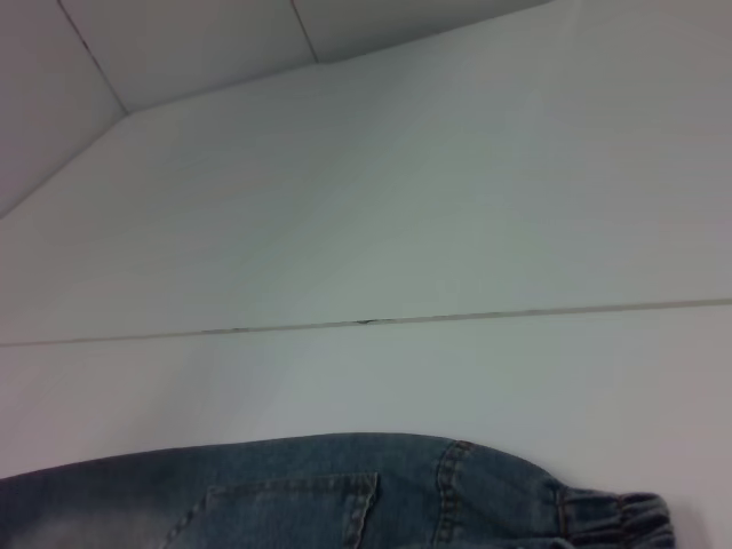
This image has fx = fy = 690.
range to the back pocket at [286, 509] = 13.4 inches
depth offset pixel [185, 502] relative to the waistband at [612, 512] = 3.6 inches
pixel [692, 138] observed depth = 20.2 inches
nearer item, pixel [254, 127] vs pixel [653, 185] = Pixel [653, 185]
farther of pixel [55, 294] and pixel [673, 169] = Pixel [55, 294]
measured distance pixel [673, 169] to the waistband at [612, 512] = 11.4 inches
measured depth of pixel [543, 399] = 14.4 inches
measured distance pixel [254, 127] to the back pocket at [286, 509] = 26.2 inches
